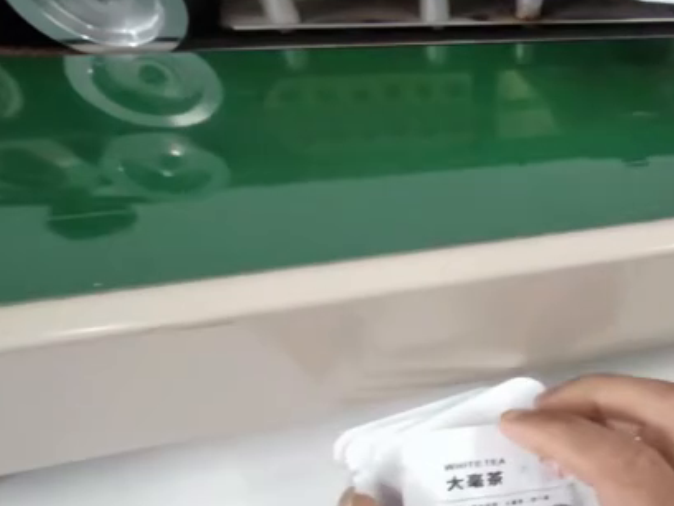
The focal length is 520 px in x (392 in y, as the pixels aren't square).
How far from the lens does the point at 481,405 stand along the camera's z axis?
163 millimetres

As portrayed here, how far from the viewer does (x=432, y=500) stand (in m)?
0.151

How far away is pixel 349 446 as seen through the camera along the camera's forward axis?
6.82 inches

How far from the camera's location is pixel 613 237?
12.8cm

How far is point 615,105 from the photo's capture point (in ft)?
0.801

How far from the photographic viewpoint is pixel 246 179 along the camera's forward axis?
0.932 ft

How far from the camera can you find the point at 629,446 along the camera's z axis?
4.56 inches

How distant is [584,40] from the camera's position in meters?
0.229

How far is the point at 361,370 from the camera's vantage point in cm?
19.6
